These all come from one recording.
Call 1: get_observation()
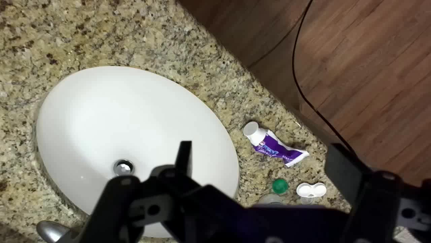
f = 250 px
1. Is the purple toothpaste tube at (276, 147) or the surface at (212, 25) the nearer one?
The purple toothpaste tube at (276, 147)
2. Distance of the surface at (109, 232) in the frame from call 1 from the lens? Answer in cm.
7.9 centimeters
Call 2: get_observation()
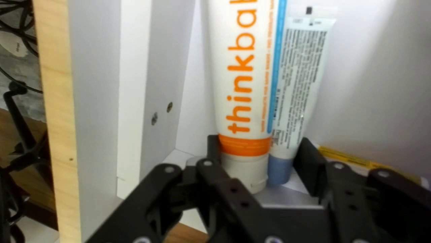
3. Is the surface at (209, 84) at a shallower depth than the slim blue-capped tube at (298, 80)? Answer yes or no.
No
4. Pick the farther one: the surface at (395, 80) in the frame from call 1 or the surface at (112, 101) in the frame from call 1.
The surface at (395, 80) in the frame from call 1
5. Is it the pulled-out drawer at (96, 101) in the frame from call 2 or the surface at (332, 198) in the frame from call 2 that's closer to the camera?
The surface at (332, 198) in the frame from call 2
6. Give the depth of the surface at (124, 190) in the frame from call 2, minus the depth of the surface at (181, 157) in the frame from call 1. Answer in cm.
3.0 centimeters
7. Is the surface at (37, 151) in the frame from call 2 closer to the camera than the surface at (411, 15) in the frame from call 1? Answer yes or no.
Yes
